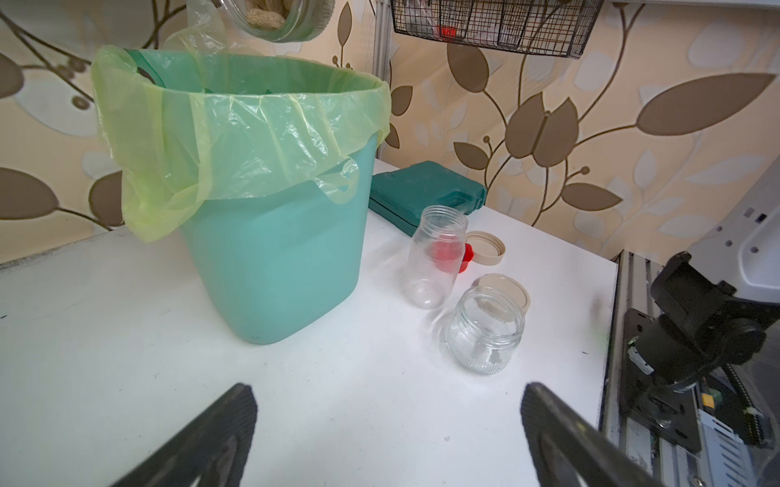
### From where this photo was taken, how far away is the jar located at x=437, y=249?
The depth is 0.346 meters.

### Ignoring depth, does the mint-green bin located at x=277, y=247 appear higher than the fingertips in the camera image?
Yes.

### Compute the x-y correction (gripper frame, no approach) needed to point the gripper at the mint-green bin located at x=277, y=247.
You'd move 0.102 meters left and 0.028 meters down.

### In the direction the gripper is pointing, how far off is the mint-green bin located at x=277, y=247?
0.158 meters from the fingertips.

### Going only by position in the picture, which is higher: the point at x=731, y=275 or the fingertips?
The point at x=731, y=275 is higher in the picture.

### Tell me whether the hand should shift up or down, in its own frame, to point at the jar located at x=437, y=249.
Move the gripper down.

